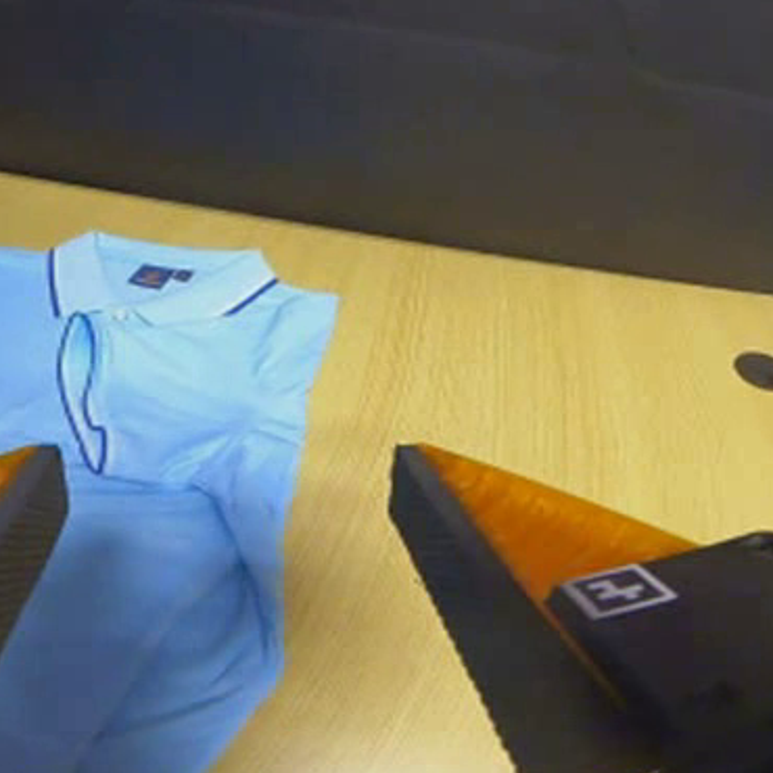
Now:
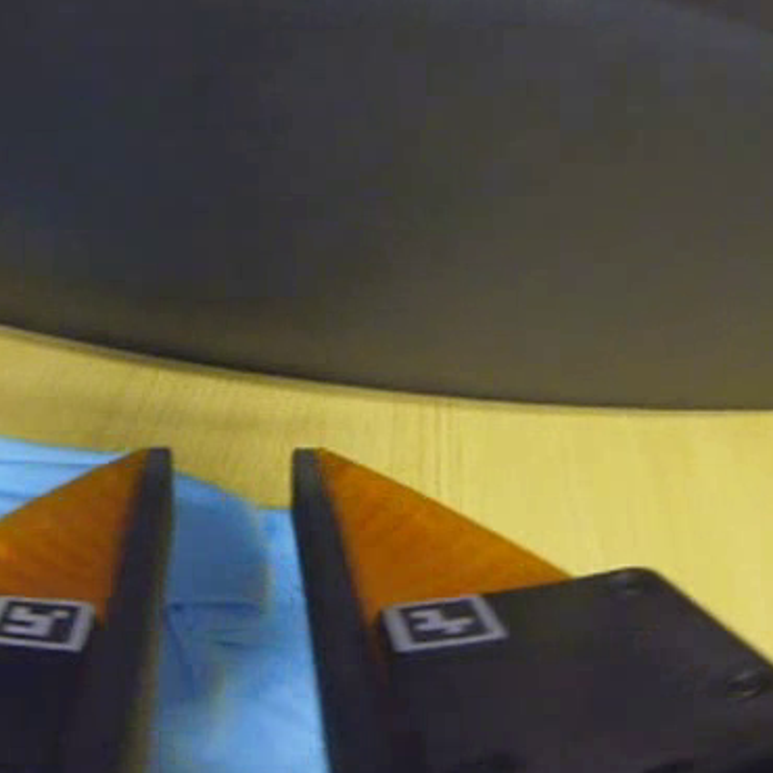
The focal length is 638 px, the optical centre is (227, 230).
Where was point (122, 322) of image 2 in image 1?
[232, 188]
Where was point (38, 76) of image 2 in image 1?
[207, 55]
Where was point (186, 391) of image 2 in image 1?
[265, 229]
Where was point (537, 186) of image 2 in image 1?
[423, 103]
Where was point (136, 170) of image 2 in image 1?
[247, 98]
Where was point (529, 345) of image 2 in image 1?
[449, 200]
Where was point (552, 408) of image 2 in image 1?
[482, 254]
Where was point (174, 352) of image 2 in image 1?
[259, 208]
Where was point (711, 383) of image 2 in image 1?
[590, 245]
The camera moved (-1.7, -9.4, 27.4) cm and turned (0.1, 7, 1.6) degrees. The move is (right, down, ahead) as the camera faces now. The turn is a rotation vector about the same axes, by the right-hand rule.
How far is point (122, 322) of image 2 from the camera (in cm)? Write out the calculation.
In image 1: (232, 188)
Lens distortion: too large to triangulate
Depth by eye ~ 31.0 cm
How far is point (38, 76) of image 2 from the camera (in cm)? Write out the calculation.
In image 1: (207, 55)
Lens distortion: too large to triangulate
Depth by eye ~ 19.3 cm
